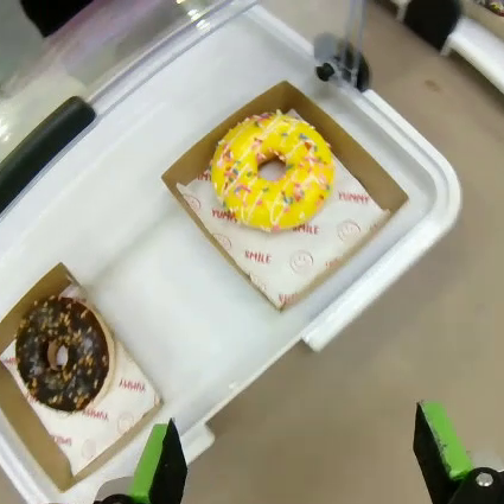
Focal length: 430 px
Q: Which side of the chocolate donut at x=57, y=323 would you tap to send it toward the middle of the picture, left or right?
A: Left
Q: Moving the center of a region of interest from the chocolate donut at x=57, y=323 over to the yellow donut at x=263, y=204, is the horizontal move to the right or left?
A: Right
